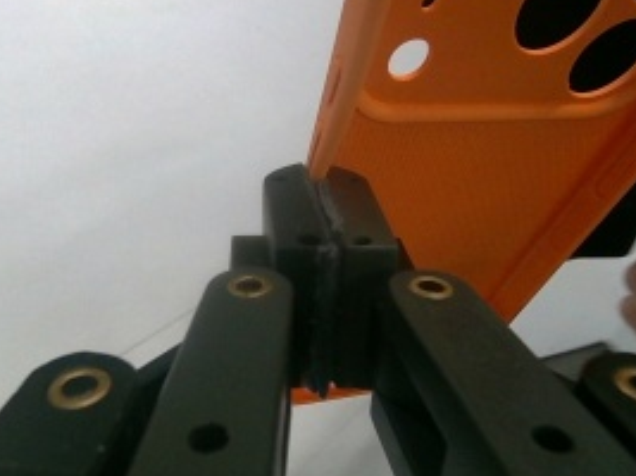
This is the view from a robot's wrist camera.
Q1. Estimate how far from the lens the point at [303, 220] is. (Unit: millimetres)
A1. 97

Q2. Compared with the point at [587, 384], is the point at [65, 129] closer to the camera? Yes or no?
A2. no

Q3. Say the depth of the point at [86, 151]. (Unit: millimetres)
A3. 289

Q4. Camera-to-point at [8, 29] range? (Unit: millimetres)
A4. 321

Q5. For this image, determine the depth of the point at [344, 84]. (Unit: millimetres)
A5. 98

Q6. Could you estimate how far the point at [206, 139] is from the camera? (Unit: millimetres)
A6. 331

